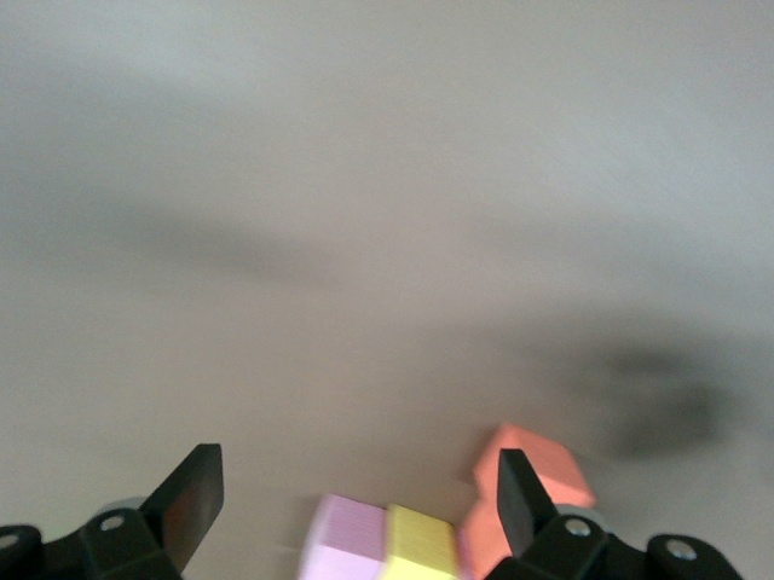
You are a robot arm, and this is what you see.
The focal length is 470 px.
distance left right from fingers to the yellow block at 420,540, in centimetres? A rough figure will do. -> It's 4 centimetres right.
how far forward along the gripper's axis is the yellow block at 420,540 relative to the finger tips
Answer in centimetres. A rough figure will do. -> Approx. 24 centimetres.
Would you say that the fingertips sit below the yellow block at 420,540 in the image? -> No.
